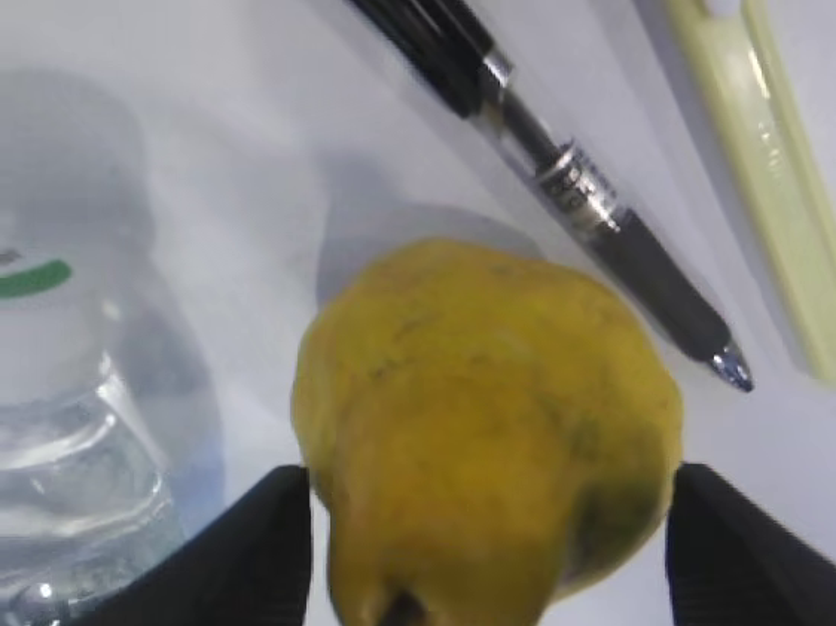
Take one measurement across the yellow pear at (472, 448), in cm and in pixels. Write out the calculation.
Real span ≈ 6.6 cm
Edge pixels: (314, 483), (680, 404)
Span in pixels = √((680 − 314)² + (483 − 404)²) = 374 px
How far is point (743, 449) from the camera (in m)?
0.18
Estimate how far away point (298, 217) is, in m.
0.15
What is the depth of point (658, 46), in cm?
14.2
